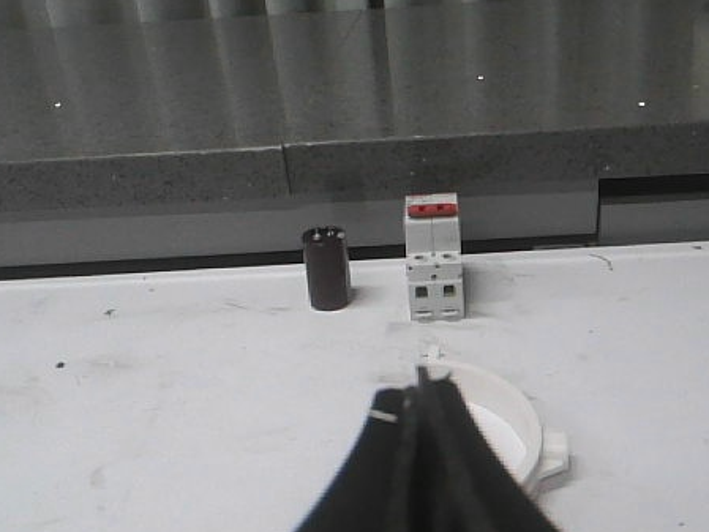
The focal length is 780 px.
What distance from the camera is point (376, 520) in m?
0.08

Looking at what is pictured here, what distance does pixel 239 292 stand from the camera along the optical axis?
22.47 inches

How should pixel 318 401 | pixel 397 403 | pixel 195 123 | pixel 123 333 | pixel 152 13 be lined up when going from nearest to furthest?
pixel 397 403, pixel 318 401, pixel 123 333, pixel 195 123, pixel 152 13

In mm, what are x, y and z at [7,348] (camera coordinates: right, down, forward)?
(-228, 53, 536)

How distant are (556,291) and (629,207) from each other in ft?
0.32

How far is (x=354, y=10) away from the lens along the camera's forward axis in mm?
1124

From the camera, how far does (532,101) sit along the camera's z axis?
59.9 cm

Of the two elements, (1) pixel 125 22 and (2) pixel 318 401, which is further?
(1) pixel 125 22

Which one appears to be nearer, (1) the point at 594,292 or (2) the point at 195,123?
(1) the point at 594,292

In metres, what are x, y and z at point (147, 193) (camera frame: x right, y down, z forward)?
(-0.151, -0.054, 0.581)

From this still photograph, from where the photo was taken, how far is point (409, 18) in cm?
102.1

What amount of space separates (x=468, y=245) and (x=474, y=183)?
2.32 inches

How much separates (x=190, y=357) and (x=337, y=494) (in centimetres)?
43.2

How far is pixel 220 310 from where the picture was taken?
553mm

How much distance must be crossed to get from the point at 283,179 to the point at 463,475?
492 mm

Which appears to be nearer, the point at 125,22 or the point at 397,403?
the point at 397,403

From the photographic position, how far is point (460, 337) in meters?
0.49

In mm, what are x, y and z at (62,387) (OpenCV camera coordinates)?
(-175, 73, 488)

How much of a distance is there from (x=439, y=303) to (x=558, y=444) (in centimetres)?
14.7

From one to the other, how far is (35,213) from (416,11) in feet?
2.08

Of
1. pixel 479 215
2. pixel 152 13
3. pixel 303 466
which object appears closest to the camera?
pixel 303 466

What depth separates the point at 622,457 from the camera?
37.8 cm

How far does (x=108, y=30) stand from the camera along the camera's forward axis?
111.3 cm
